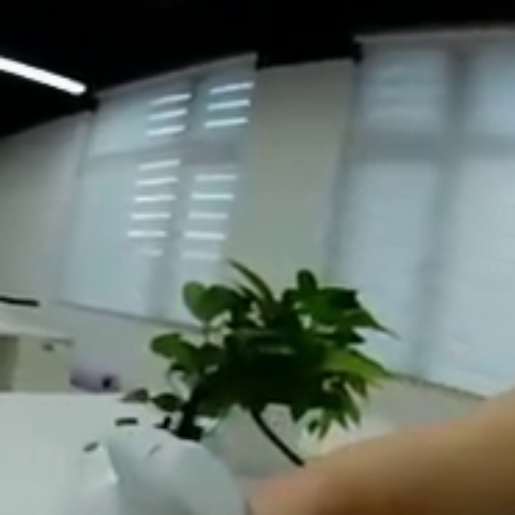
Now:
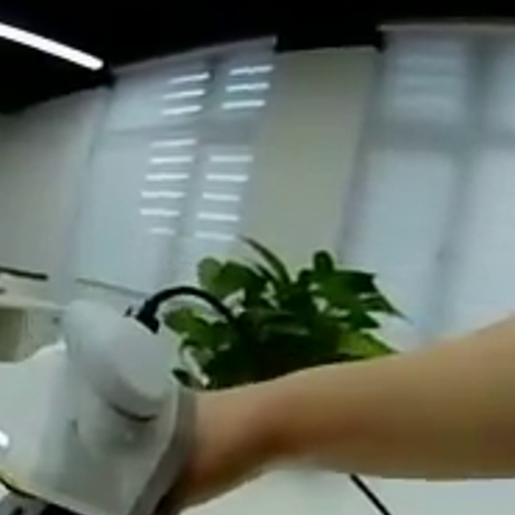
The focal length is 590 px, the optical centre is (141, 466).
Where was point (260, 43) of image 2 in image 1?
[240, 60]
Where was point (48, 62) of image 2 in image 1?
[31, 89]
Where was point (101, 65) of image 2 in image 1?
[84, 89]
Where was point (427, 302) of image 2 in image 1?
[412, 315]
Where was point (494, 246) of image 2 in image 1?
[479, 253]
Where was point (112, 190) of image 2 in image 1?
[100, 215]
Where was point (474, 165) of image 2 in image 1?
[456, 174]
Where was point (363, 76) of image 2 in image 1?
[342, 89]
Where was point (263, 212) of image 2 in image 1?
[247, 232]
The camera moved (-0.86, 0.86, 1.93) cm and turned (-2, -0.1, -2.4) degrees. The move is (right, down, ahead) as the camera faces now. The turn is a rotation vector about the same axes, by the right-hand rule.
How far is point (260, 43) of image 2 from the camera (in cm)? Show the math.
In image 1: (240, 60)
Lens distortion: too large to triangulate
Depth ~ 278.3 cm
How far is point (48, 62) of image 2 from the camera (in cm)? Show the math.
In image 1: (31, 89)
Lens distortion: too large to triangulate
Depth ~ 388.0 cm
